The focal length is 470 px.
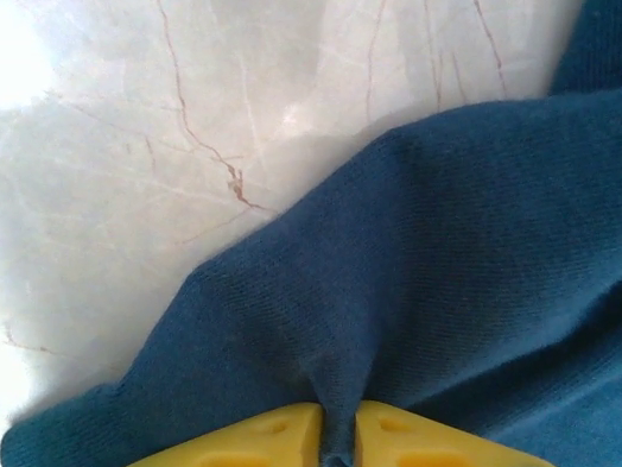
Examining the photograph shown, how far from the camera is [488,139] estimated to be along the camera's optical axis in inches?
2.66

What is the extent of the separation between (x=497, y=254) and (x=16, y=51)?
0.070 m

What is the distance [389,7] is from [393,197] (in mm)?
26

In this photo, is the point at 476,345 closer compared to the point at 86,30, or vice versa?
the point at 86,30

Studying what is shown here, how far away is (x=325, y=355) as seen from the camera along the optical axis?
0.077 metres

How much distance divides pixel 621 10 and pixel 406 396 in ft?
0.234

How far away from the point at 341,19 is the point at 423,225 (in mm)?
32

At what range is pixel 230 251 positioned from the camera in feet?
0.231

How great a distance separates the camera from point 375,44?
0.064m

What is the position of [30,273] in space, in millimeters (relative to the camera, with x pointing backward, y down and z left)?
(-67, 6, 40)

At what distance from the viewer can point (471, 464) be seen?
0.216 ft

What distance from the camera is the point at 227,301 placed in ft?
0.236

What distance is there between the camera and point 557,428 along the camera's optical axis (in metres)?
0.105

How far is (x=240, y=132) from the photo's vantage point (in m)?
0.065

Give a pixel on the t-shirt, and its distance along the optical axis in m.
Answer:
(489, 234), 0.070 m

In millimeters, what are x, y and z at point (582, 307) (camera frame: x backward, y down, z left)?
(-81, 13, -48)
